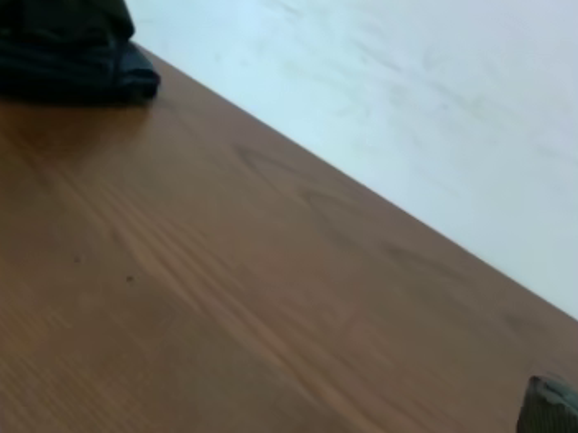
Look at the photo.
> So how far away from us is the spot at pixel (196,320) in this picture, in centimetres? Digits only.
35.5
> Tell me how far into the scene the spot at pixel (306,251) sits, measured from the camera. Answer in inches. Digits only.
18.9
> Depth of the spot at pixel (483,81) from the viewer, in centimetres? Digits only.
56.4
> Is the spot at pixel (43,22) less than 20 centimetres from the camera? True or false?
False.
